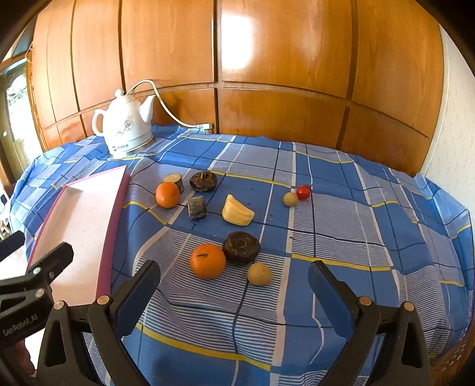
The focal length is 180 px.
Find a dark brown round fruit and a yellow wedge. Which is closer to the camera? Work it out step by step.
Dark brown round fruit: pixel (240, 247), depth ≈ 20.6 cm
Yellow wedge: pixel (237, 210), depth ≈ 25.1 cm
Comparison: 20.6 < 25.1
Closer: dark brown round fruit
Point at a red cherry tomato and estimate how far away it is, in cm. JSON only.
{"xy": [303, 192], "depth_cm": 29.9}
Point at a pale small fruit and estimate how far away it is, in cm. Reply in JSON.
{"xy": [290, 199], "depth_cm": 28.7}
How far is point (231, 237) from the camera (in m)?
0.22
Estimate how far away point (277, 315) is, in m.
0.15
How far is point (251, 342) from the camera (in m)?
0.12
